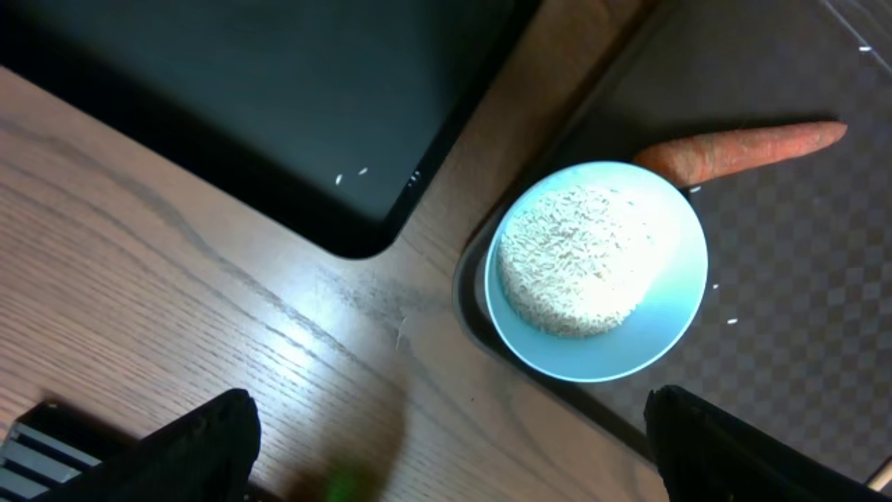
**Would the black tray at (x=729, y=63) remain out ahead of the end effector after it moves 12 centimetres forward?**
yes

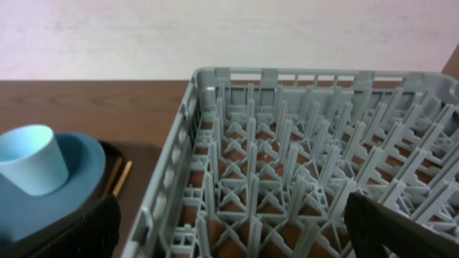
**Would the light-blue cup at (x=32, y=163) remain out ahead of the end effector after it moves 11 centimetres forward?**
yes

